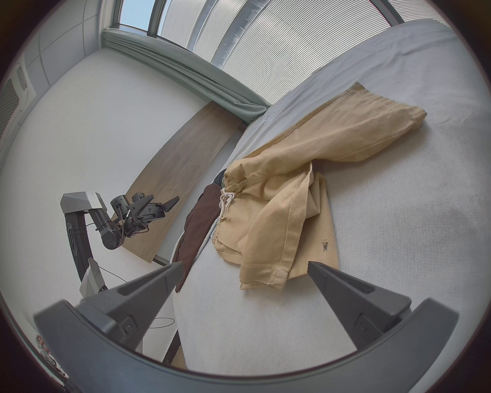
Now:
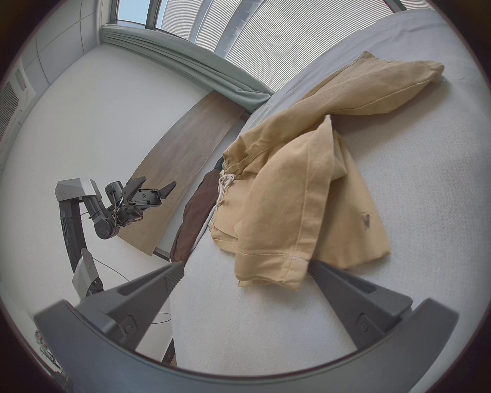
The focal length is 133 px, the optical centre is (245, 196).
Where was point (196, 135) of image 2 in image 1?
[195, 146]
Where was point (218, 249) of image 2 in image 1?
[221, 260]
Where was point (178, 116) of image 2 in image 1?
[177, 126]
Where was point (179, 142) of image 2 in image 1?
[179, 152]
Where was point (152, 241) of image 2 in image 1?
[152, 249]
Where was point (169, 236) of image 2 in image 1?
[168, 244]
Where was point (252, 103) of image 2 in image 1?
[249, 115]
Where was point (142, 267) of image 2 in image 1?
[142, 273]
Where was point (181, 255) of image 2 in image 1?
[185, 264]
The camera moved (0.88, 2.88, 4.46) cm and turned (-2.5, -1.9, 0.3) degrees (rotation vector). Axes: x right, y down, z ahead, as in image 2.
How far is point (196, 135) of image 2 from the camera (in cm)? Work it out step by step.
Same point in image 1: (195, 146)
Lens distortion: too large to triangulate
Depth ≈ 96.3 cm
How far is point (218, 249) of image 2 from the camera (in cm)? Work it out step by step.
Same point in image 1: (221, 260)
Lens distortion: small
Corrected for the turn = (221, 260) rotated by (2.5, 1.9, -0.3) degrees = (226, 253)
Parallax in x = 226 - 218 = 8 px, too small to triangulate
Depth ≈ 23.6 cm
